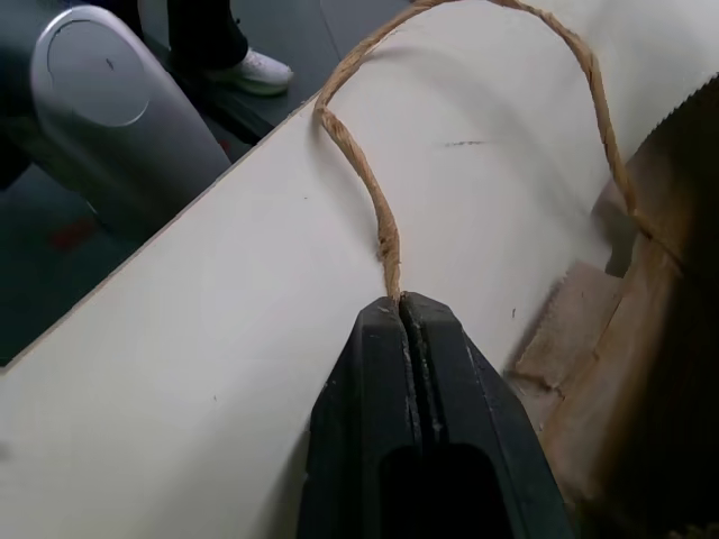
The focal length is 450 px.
Query: From the camera's point of view, is the surface at (252, 197) more than 30 centimetres away? Yes or no?
Result: no
Query: Of the two, the surface at (398, 61) and the surface at (555, 368), which one is farther back?
Result: the surface at (398, 61)
Query: What's the distance to the surface at (82, 28) from the camera position?
Result: approx. 24.4 centimetres
Query: Please verify whether the lens is less than 30 centimetres from the surface at (431, 97). Yes or no?
Result: yes
Query: Please report the distance between the lens and the surface at (409, 76).
Result: approx. 14.1 centimetres
